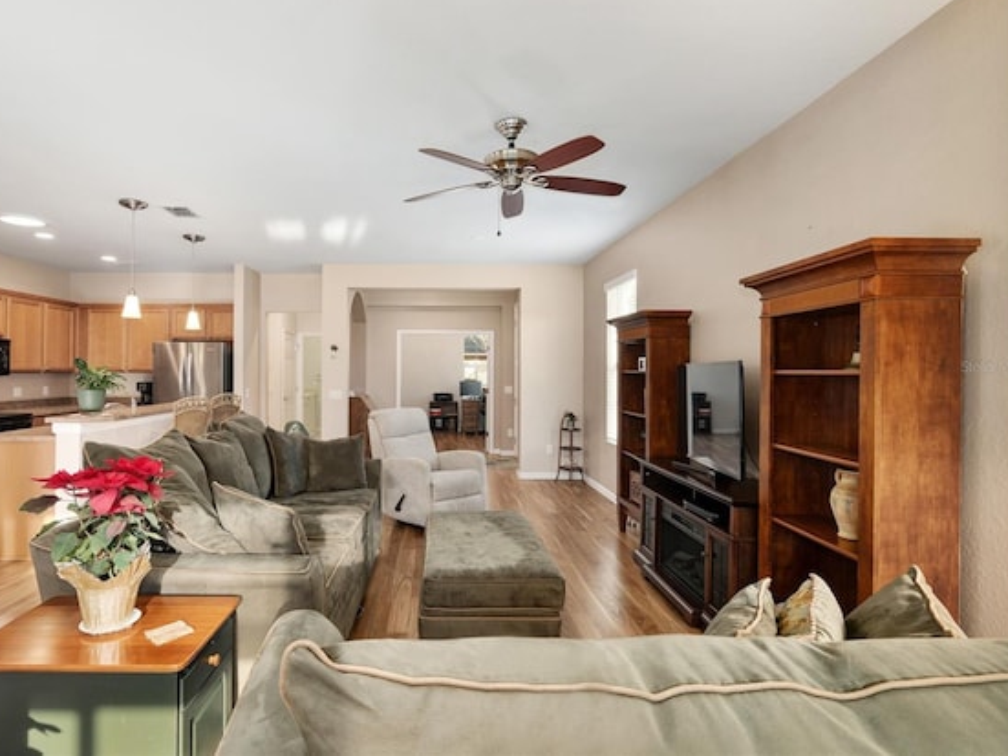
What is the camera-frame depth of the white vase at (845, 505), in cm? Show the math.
Edge pixels: (845, 469), (843, 539)
Actual size parallel to the image plane ≈ 27.4 cm
Apparent size = √((845 − 843)² + (539 − 469)²) = 70 px
Focal length ≈ 540 px
Distance from the camera = focal length × actual size / apparent size = 540 × 27.4 / 70 = 211.4 cm
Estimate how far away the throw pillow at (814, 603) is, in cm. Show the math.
Edge pixels: (775, 611), (842, 612)
Actual size parallel to the image plane ≈ 14.1 cm
Apparent size = √((842 − 775)² + (612 − 611)²) = 67 px
Distance from the camera = focal length × actual size / apparent size = 540 × 14.1 / 67 = 113.6 cm
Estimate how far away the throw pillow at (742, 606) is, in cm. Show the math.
Edge pixels: (704, 629), (777, 629)
Actual size parallel to the image plane ≈ 15.3 cm
Apparent size = 777 − 704 = 73 px
Distance from the camera = focal length × actual size / apparent size = 540 × 15.3 / 73 = 113.2 cm
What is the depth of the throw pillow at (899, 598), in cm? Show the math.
Edge pixels: (846, 633), (965, 633)
Actual size parallel to the image plane ≈ 24.2 cm
Apparent size = 965 − 846 = 119 px
Distance from the camera = focal length × actual size / apparent size = 540 × 24.2 / 119 = 109.8 cm
